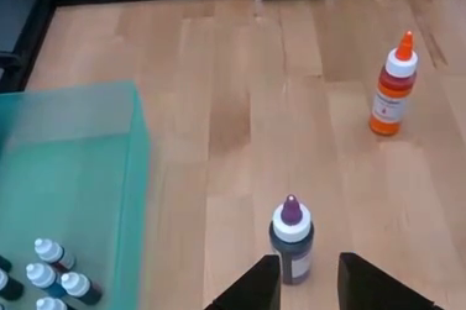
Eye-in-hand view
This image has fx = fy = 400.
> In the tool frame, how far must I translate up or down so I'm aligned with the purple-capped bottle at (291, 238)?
0.070 m down
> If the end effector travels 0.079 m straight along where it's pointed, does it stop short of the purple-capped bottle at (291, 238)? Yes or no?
yes
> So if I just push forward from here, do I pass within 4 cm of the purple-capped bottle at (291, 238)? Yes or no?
no
